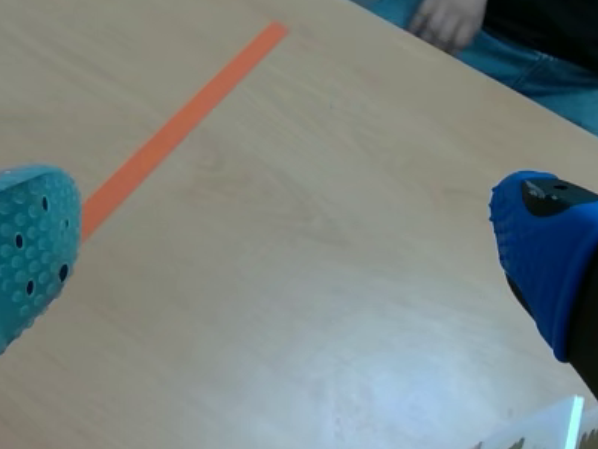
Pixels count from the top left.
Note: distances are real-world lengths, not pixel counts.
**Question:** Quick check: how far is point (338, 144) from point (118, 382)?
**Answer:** approximately 25.5cm

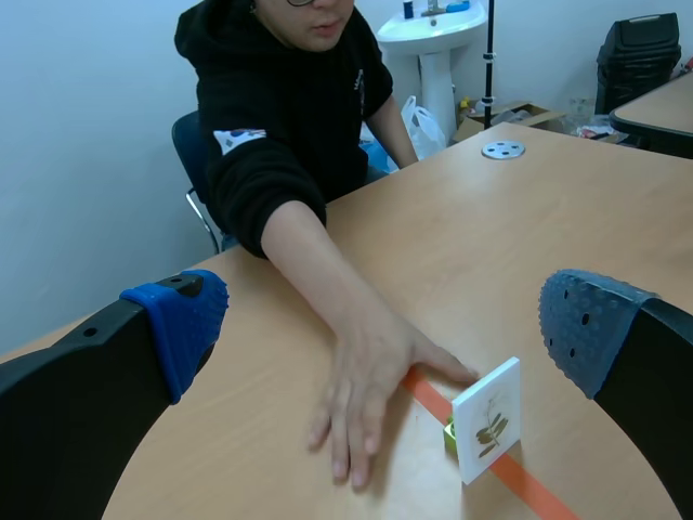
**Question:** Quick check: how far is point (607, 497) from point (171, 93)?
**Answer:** approximately 104.0cm

